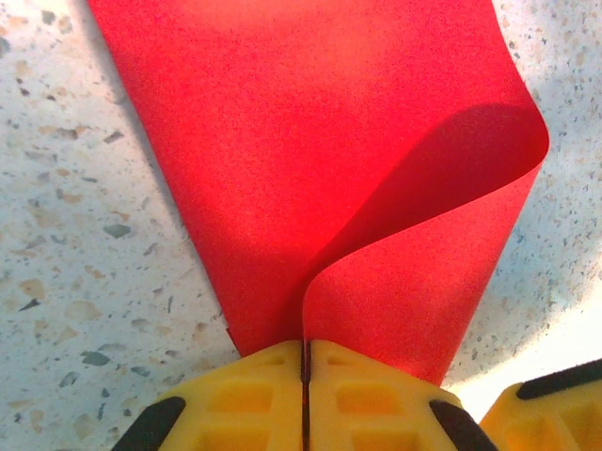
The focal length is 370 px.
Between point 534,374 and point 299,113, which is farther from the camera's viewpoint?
point 534,374

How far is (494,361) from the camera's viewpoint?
130mm

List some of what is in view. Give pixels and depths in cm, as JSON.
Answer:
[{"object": "paper", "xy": [310, 141], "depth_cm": 8.3}]

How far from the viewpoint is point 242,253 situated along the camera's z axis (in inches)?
3.15

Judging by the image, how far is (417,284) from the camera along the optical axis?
0.10 m

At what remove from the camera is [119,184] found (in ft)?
0.23

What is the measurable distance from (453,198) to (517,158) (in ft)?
0.09

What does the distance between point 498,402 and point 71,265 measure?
10.5 centimetres

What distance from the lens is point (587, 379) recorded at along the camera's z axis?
0.283 feet

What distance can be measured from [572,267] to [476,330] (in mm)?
53

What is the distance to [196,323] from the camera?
81 millimetres

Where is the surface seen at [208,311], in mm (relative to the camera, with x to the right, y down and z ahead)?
(-21, 19, 81)

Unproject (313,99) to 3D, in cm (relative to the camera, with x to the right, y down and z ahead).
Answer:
(0.3, -2.8, 8.1)

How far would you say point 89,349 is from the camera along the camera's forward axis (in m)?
0.07

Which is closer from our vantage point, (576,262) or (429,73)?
(429,73)

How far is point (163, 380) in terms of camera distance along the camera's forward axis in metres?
0.08

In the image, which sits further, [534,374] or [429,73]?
[534,374]
